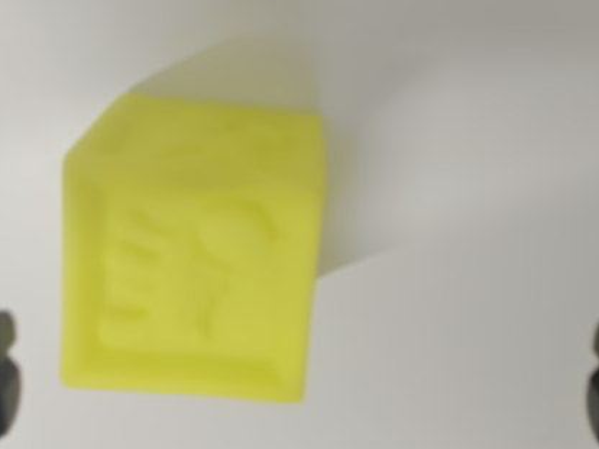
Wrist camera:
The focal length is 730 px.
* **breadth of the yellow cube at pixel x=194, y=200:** 5.5 cm
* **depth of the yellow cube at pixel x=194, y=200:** 15.6 cm
